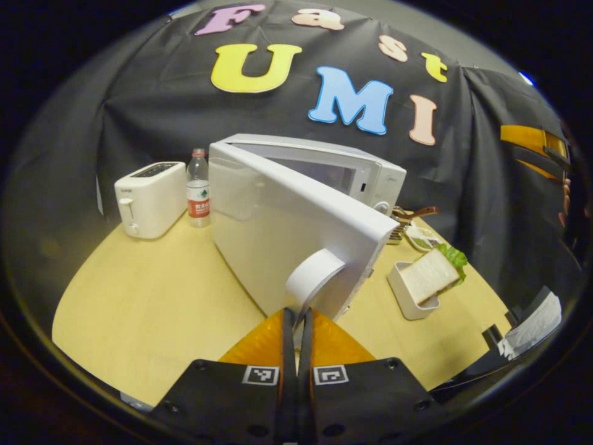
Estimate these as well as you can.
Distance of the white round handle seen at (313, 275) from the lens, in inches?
4.7

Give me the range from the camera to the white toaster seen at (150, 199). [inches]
14.5

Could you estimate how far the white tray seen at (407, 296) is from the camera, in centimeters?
33.0

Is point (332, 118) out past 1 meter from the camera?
no

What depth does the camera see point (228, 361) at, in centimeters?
7.0

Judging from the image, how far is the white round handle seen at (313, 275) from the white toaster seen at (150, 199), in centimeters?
44.2

